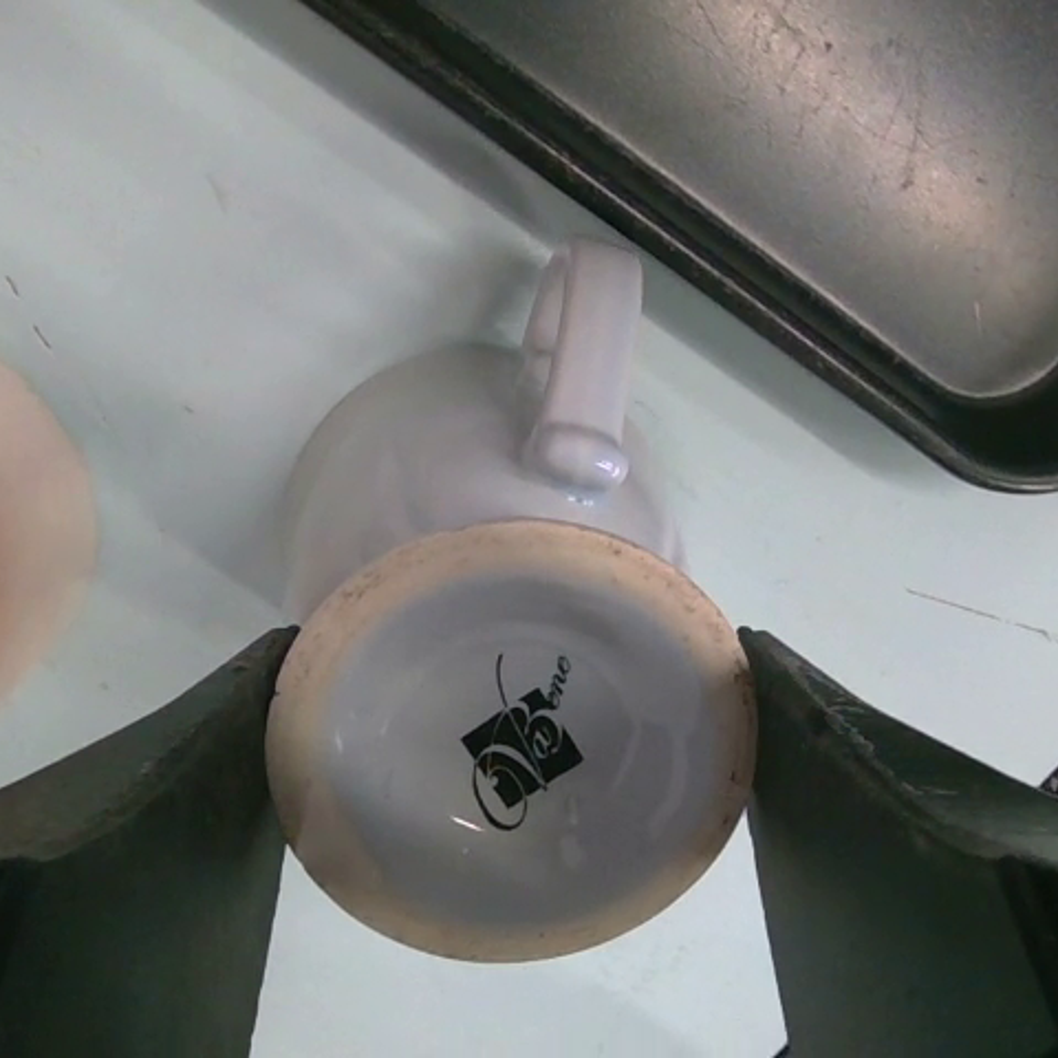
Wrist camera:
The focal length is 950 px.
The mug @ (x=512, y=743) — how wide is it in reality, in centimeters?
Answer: 5.3 cm
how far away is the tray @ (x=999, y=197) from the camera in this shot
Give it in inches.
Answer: 8.2 in
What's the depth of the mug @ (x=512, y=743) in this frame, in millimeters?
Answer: 132 mm
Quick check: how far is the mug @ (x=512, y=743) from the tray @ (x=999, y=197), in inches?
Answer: 6.5 in
